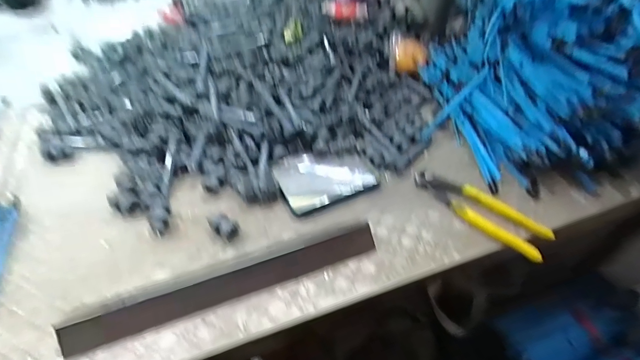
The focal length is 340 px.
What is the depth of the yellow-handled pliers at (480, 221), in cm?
42.0
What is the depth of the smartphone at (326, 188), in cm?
46.3
